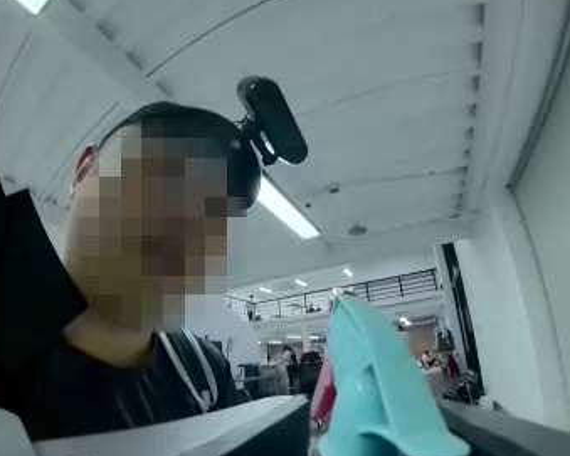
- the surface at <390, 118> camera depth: 167 cm.
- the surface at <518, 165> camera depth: 139 cm.
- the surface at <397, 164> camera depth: 207 cm.
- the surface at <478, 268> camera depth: 243 cm.
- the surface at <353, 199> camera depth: 256 cm.
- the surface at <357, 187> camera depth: 240 cm.
